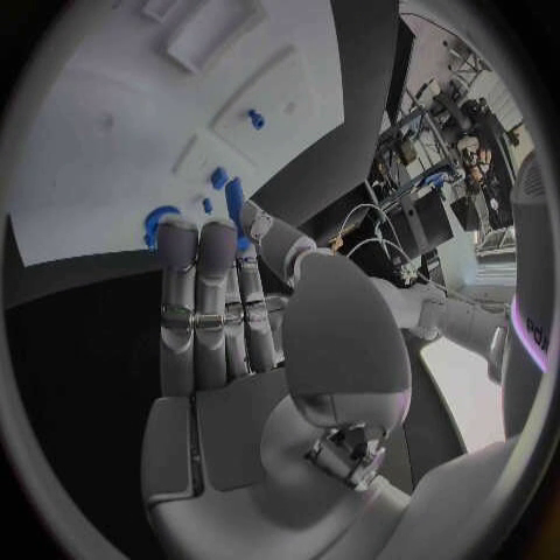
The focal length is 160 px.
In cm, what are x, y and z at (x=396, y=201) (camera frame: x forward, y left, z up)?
(90.0, -88.5, 45.9)

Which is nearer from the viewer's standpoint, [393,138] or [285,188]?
[285,188]

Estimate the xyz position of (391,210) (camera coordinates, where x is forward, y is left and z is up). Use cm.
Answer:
(108.8, -99.7, 47.4)

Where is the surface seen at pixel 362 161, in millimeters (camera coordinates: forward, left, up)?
(370, -254, 277)

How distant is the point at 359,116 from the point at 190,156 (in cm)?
29.2

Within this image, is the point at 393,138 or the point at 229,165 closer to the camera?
the point at 229,165

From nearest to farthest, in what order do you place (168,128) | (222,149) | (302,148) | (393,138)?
1. (168,128)
2. (222,149)
3. (302,148)
4. (393,138)

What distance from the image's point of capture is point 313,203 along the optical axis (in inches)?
20.54

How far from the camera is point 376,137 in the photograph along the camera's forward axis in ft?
0.900

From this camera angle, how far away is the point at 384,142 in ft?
2.490

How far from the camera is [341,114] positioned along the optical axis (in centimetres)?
19.3

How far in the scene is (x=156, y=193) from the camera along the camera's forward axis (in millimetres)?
163

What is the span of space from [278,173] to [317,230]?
1131 mm

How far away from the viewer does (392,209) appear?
3.512 ft

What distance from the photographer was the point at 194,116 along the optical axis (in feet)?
0.369

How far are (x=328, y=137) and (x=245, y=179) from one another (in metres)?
0.168

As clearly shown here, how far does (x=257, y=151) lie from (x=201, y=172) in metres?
0.085

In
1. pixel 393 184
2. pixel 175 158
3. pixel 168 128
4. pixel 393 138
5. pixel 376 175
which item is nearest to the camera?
pixel 168 128

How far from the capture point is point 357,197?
1136 millimetres

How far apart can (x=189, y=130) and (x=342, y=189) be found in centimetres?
53.6

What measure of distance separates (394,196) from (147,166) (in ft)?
4.116

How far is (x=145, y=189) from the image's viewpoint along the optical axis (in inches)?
5.72

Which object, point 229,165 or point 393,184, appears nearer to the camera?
point 229,165
